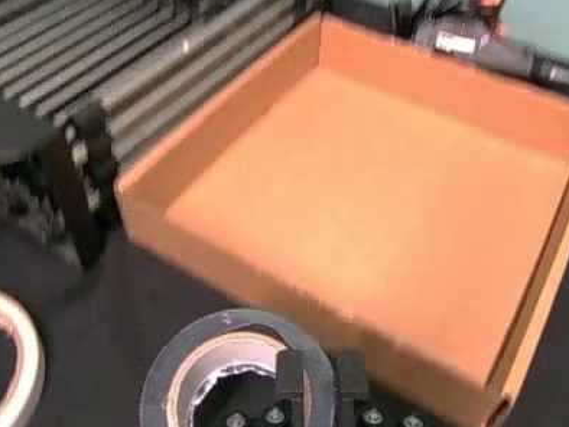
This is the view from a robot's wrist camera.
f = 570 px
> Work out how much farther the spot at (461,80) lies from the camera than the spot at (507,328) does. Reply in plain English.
About 8.2 centimetres further away.
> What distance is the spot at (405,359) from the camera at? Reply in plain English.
It's about 23.3 centimetres away.
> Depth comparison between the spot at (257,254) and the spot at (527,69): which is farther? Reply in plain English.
Looks like the spot at (527,69).
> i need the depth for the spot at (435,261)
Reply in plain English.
Somewhere near 29.9 centimetres.
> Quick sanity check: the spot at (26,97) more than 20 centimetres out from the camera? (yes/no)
yes
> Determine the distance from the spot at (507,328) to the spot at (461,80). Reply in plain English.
16.3 centimetres or so.
